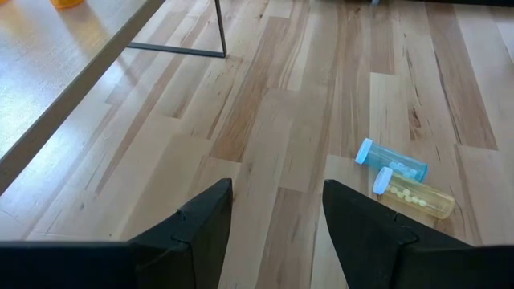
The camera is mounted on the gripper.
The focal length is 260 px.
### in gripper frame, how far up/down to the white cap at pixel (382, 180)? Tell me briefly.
You'd move 5.4 cm down.

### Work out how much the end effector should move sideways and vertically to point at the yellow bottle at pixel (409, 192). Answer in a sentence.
The horizontal and vertical correction to target the yellow bottle at pixel (409, 192) is 13.2 cm right and 6.8 cm down.

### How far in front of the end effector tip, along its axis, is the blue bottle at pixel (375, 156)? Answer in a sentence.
Along the tool axis, the blue bottle at pixel (375, 156) sits beyond the tool tip by 14.2 cm.

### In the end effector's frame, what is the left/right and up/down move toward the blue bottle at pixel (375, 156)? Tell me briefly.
You'd move 10.5 cm right and 4.1 cm down.

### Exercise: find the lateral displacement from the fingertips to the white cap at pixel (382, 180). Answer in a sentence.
The lateral shift required before the jaws line up with the white cap at pixel (382, 180) is 10.3 cm right.

